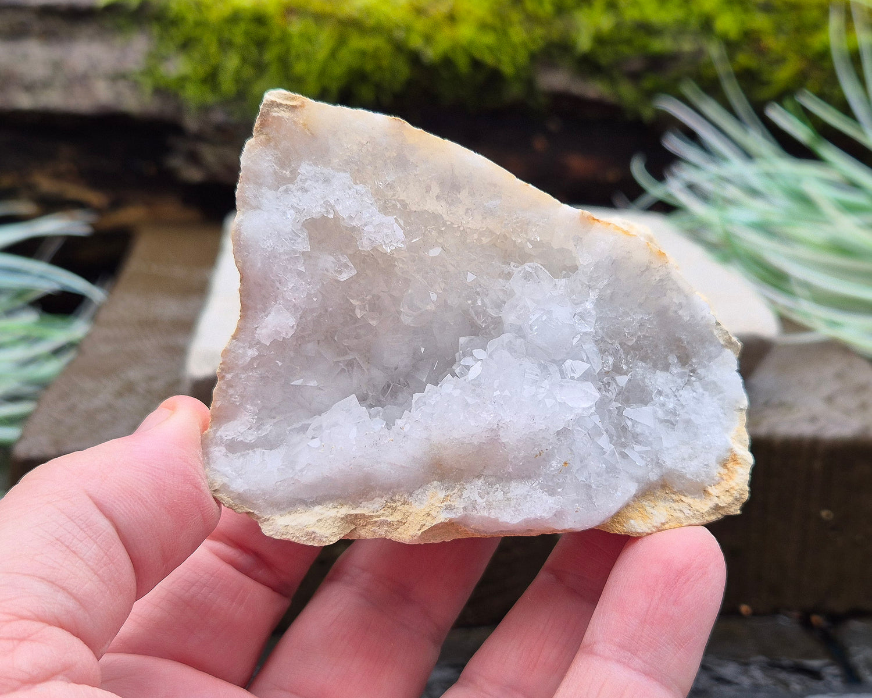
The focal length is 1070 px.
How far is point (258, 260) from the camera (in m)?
0.148
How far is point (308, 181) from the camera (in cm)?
14.9
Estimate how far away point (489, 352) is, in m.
0.154
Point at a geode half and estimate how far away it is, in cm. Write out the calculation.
Pixel: (457, 352)
Endpoints: (239, 265), (749, 466)
Apparent size = √((749 − 239)² + (466 − 265)²) = 548 px
Physical size ≈ 7.8 cm
Distance = focal length × physical size ÷ apparent size = 1070 × 7.8 ÷ 548 = 15.2 cm
